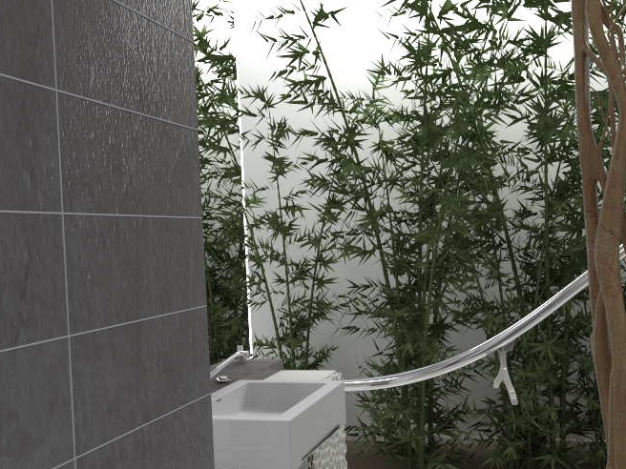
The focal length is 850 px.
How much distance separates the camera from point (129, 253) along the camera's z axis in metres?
1.04

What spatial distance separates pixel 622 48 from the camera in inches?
89.1

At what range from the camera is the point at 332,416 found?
276cm

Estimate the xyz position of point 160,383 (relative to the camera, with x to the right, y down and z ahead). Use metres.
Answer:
(-0.20, 0.20, 1.11)

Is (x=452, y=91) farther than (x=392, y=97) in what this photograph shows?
No

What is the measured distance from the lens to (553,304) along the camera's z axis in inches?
151

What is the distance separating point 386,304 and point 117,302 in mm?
4987

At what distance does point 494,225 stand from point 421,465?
62.6 inches

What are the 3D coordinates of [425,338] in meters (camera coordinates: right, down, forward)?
(0.69, 0.65, 5.26)

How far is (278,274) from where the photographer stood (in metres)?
6.62

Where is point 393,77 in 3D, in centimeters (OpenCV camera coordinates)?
(60, -117, 637)

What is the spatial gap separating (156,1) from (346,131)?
4623 mm

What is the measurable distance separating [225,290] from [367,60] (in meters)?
3.55

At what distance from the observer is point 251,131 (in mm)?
6671

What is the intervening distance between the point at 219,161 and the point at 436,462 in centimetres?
268

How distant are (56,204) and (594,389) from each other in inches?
202

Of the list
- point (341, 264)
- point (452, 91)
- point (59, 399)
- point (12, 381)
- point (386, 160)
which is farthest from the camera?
point (341, 264)

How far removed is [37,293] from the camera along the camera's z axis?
849 millimetres

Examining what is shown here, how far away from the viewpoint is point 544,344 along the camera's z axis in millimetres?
5219

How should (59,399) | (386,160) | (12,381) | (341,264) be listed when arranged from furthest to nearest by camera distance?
(341,264)
(386,160)
(59,399)
(12,381)

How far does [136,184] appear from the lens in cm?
107

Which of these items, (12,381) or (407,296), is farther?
(407,296)

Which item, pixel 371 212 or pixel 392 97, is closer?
pixel 371 212
